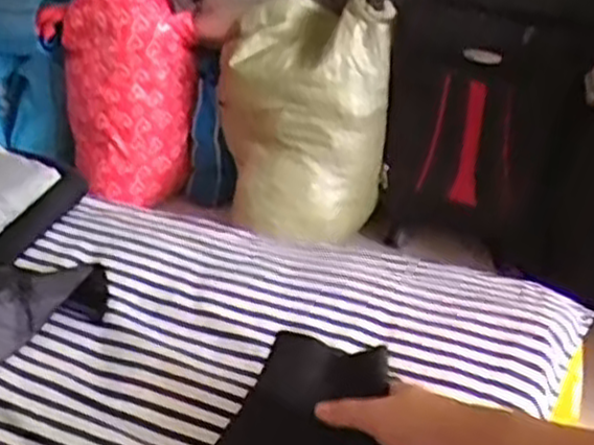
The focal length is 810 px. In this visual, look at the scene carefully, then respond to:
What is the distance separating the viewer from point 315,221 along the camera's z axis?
1.63 metres

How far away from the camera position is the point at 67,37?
1645 mm

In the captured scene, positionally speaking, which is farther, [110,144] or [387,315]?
[110,144]

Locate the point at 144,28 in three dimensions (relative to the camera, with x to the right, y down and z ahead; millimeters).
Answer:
(-300, -382, 1607)

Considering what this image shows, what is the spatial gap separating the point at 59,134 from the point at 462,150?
2.917 feet

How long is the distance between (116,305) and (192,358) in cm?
11.9

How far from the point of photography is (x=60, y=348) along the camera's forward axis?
0.81 meters

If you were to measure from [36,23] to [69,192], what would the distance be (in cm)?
82.2

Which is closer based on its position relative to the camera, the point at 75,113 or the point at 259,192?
the point at 259,192

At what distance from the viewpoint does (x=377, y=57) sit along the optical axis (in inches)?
57.90

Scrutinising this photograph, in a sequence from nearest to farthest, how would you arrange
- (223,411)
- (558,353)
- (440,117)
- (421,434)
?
(421,434) → (223,411) → (558,353) → (440,117)

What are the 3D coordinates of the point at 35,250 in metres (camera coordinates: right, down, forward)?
(-0.303, 0.032, 0.940)

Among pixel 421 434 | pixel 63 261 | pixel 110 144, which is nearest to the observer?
pixel 421 434

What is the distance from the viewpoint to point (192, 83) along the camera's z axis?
1683 millimetres

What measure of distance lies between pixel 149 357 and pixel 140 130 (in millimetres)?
978

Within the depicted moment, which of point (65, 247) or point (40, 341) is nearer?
point (40, 341)

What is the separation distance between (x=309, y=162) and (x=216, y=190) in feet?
1.10

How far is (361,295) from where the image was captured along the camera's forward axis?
867 mm

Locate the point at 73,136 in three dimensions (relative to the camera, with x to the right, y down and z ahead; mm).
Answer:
(-489, -189, 1782)

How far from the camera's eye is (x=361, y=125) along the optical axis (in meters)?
1.54

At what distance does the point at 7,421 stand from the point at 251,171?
967mm

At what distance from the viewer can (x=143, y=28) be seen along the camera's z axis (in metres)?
1.61

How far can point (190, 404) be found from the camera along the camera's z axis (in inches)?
29.16
